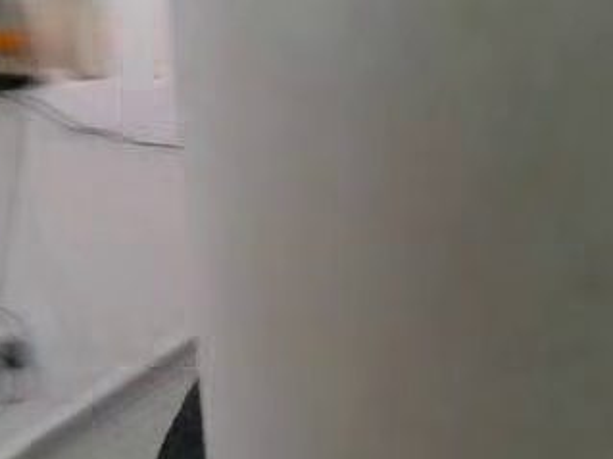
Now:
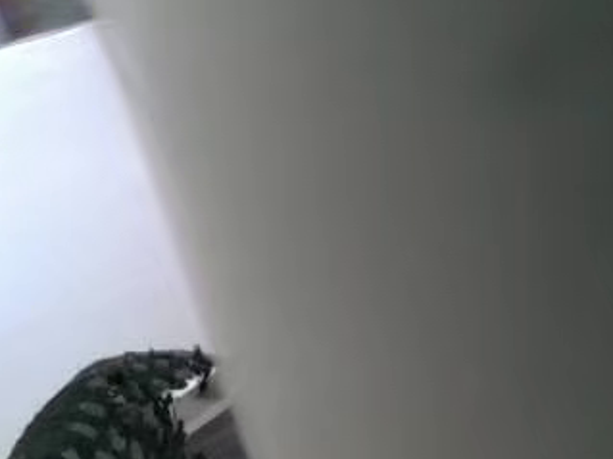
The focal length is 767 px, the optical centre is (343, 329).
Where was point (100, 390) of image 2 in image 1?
on the gripper
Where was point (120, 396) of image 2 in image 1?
on the gripper
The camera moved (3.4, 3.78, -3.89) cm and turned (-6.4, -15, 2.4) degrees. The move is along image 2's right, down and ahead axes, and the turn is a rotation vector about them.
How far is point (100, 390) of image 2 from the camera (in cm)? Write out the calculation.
Match in image 1: it moves with the camera, so can't triangulate
Depth by eye ≈ 8.1 cm
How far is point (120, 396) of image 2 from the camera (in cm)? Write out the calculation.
Match in image 1: it moves with the camera, so can't triangulate
Depth by eye ≈ 8.1 cm
